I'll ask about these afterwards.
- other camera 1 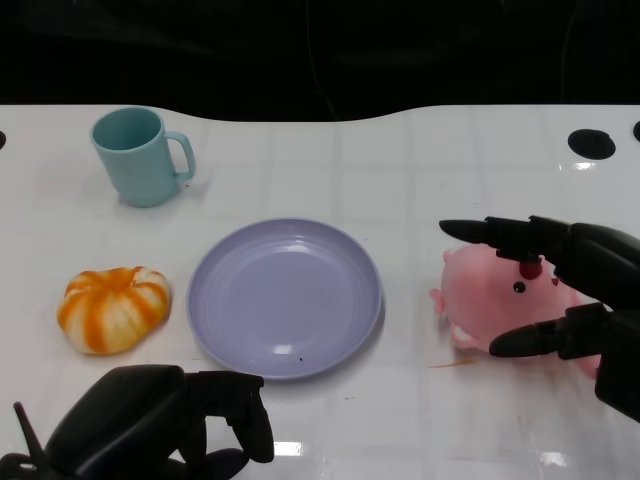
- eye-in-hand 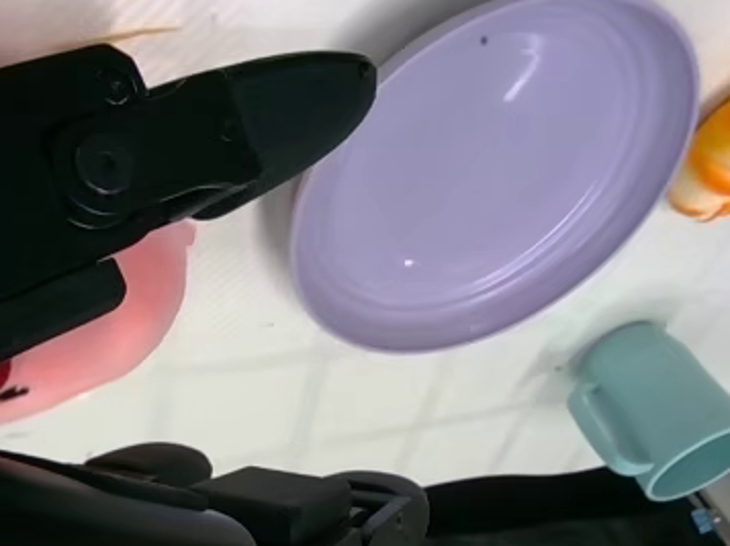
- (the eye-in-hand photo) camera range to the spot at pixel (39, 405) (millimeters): 264
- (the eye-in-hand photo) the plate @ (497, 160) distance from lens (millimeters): 392
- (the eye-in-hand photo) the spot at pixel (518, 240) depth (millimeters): 436
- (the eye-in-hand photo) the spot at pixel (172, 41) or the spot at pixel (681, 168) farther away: spot at pixel (681, 168)
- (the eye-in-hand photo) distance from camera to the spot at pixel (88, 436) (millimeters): 409
